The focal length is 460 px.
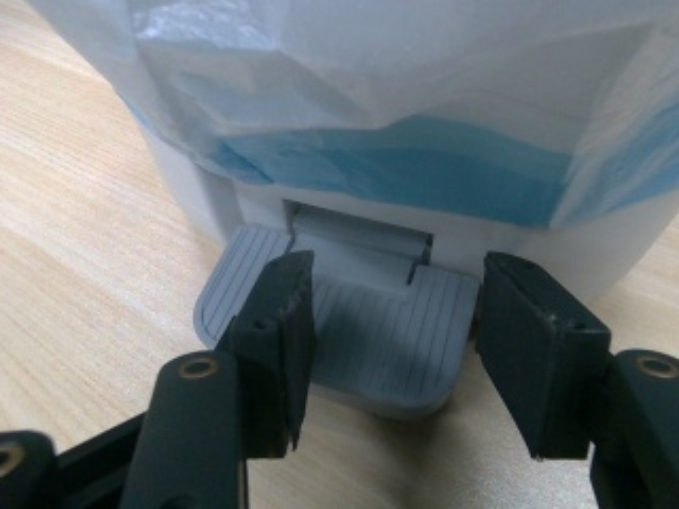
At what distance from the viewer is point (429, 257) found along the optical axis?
109mm

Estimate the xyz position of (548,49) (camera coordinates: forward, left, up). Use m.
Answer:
(0.046, -0.021, 0.021)

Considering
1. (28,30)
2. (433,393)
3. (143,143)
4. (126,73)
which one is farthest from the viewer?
(28,30)

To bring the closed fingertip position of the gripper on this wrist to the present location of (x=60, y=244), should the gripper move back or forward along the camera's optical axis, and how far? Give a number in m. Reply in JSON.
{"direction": "forward", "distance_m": 0.047}

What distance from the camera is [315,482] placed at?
0.358 ft

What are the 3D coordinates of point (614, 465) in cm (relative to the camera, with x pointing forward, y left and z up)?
(6.4, -3.9, -3.0)

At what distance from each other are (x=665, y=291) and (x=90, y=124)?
22.9 centimetres

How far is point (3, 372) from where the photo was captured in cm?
13.0

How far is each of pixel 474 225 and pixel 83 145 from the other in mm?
173

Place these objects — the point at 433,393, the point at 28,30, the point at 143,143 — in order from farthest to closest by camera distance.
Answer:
the point at 28,30
the point at 143,143
the point at 433,393

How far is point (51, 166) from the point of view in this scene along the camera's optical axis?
18.6 centimetres

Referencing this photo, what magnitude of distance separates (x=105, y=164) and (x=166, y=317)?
0.082m

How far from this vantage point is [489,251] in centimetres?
9.2

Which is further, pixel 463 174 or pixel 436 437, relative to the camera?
pixel 436 437

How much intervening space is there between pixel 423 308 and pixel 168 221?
105 millimetres

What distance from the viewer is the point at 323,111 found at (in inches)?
2.47

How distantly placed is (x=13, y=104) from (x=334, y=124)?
21.6cm

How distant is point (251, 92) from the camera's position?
6.2cm

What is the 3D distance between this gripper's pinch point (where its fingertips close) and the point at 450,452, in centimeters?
4.5

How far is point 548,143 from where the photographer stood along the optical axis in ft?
0.209

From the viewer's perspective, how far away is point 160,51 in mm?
57

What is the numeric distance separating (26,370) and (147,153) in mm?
94

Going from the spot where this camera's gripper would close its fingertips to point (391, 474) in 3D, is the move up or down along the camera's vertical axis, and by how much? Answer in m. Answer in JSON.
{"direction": "down", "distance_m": 0.046}

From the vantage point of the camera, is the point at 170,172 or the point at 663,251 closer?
the point at 170,172

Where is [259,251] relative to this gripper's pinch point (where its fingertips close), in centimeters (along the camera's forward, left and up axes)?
(0.1, 3.2, 0.7)

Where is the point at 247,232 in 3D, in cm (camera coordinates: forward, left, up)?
(11.8, 2.3, 0.6)
